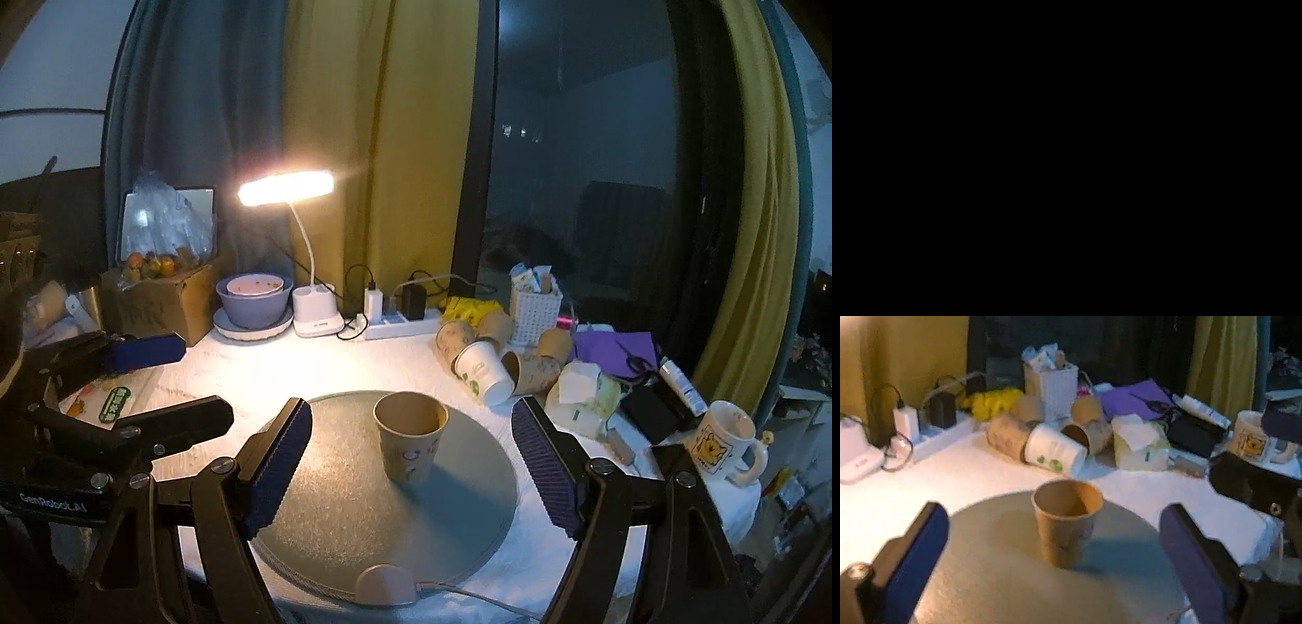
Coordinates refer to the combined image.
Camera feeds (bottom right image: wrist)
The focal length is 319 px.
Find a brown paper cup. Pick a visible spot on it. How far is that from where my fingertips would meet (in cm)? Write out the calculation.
Where the fingertips would meet: at (1050, 507), depth: about 13.1 cm
Brown paper cup: at (1067, 524), depth: about 29.6 cm
Forward = object depth - fingertip depth = 29.6 - 13.1 = 16.5 cm
Right of the fingertips: about 1.6 cm
Down from the fingertips: about 6.1 cm
Total distance = sqrt(forward^2 + right^2 + down^2) = sqrt(16.5^2 + 1.6^2 + 6.1^2) = 17.7 cm
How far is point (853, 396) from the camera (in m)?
0.491
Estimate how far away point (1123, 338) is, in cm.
130.5
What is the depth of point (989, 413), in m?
0.655
